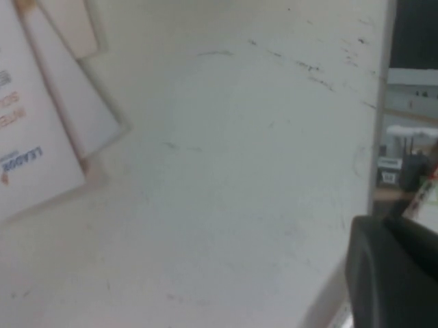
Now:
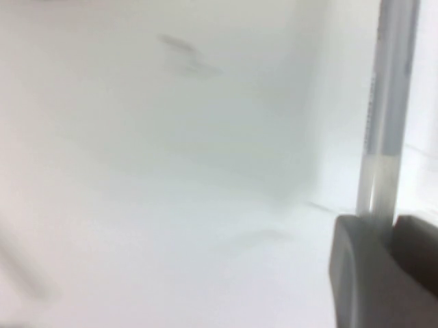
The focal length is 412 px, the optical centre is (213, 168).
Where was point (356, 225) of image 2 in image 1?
on the gripper
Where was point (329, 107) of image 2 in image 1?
out of view
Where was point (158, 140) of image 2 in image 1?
out of view
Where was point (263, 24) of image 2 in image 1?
out of view
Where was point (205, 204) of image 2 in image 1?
[195, 28]
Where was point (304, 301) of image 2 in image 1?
[230, 105]
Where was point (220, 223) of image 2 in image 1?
[199, 42]
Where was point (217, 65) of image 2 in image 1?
out of view
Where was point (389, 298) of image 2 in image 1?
on the gripper
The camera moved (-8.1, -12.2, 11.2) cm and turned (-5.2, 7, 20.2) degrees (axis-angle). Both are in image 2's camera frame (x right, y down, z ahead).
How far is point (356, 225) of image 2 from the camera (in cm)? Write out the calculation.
Same point in image 1: it moves with the camera, so can't triangulate
Estimated depth ≈ 10.5 cm
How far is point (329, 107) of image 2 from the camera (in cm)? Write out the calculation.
Same point in image 1: out of view, so can't triangulate
Estimated depth ≈ 15.8 cm
